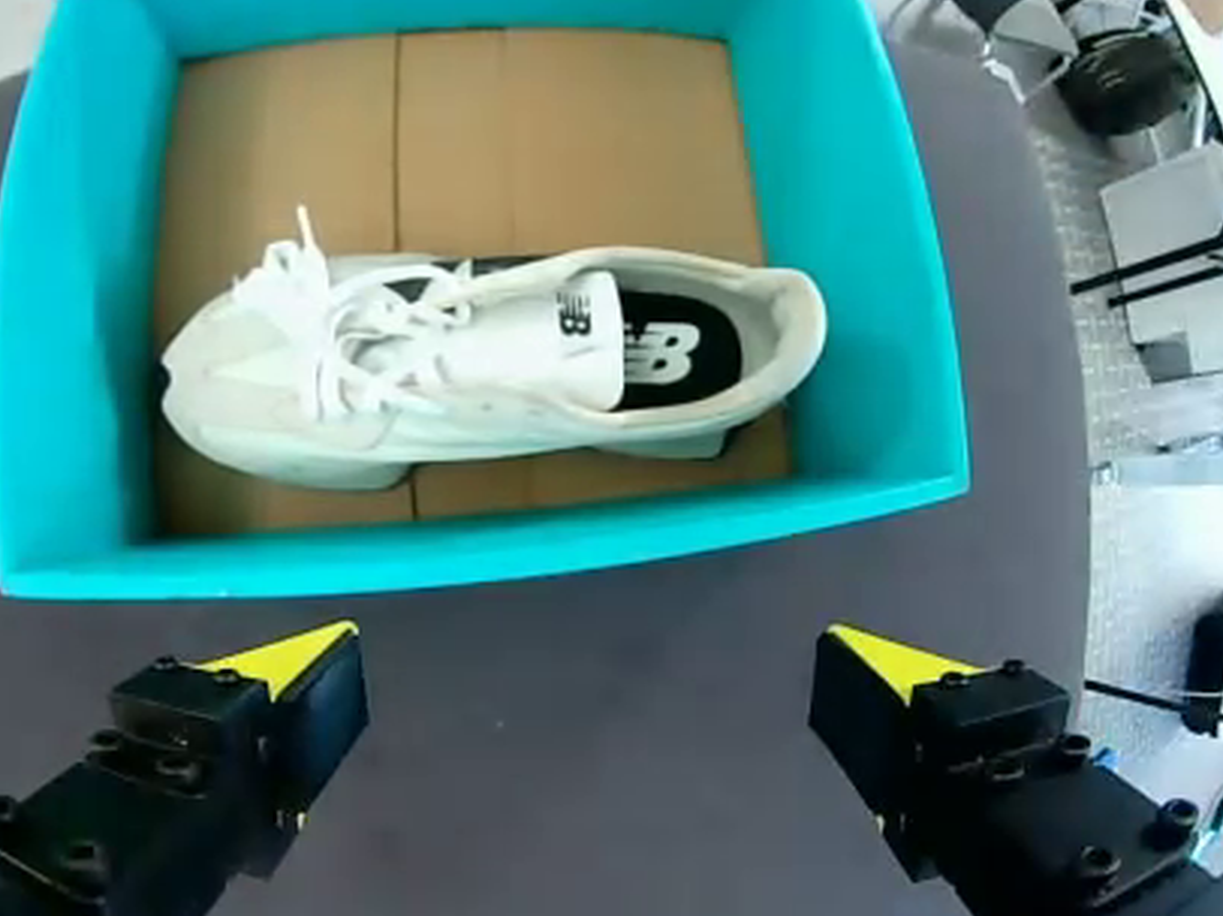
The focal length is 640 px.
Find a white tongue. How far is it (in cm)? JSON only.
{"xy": [555, 345], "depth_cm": 22.5}
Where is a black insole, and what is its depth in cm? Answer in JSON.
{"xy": [682, 345], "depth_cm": 27.5}
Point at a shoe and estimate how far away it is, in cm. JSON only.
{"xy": [341, 372], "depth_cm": 22.2}
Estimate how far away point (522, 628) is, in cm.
31.8
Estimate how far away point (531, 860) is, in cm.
30.5
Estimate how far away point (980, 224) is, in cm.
41.1
